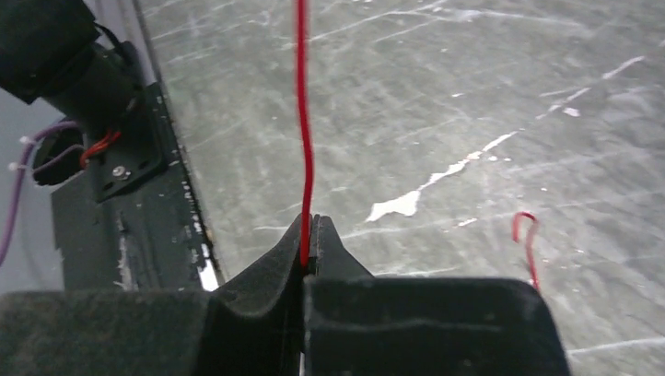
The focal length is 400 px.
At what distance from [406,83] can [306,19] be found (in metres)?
0.135

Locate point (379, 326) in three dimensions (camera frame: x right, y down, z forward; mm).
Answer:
(4, 11, 32)

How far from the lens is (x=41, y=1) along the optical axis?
0.892 ft

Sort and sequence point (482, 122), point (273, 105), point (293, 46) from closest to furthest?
point (482, 122), point (273, 105), point (293, 46)

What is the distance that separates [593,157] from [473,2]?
16.6 cm

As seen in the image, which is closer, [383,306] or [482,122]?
[383,306]

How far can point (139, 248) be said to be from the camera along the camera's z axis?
30.7 cm

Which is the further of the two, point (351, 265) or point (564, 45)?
point (564, 45)

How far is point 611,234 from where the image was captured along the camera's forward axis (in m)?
0.221

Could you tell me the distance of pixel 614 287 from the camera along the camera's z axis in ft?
0.686

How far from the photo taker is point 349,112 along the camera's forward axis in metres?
0.312

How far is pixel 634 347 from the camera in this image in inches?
7.69

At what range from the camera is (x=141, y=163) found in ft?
1.117

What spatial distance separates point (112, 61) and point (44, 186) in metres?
0.141

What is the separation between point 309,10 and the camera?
38.5 centimetres

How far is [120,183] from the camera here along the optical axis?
33.7cm

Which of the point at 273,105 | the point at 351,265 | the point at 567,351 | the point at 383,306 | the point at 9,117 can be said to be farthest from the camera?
the point at 9,117

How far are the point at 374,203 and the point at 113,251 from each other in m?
0.207

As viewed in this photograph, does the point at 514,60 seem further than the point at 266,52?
No

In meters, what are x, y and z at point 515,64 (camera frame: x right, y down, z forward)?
(0.134, -0.090, 0.289)

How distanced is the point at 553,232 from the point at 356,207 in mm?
119

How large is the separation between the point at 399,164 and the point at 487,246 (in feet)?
0.262

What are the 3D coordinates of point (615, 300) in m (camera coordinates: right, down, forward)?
(0.146, 0.058, 0.206)
